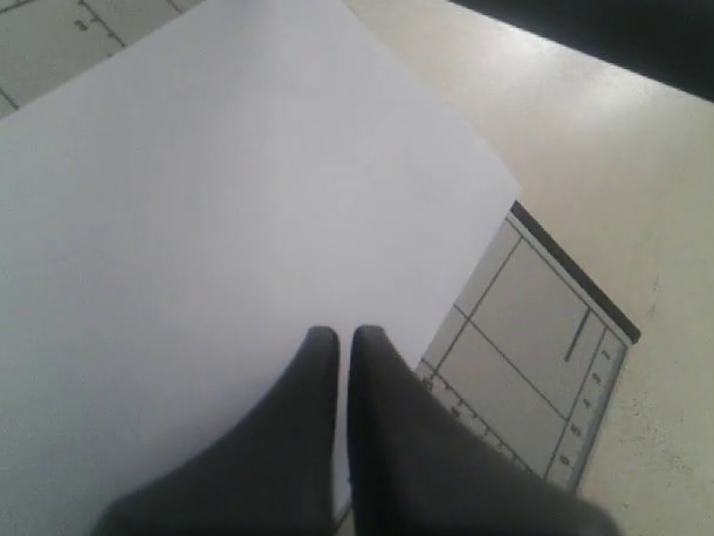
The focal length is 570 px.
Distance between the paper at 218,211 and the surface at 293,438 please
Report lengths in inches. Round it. Close to 3 inches.
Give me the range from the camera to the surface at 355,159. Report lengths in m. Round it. 0.17 meters, roughly.
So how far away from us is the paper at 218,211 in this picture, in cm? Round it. It's roughly 14 centimeters from the lens.
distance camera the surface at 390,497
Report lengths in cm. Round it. Approximately 6 centimeters.
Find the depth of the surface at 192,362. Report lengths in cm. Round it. That's 13 centimeters.
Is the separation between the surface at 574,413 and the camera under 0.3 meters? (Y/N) Y
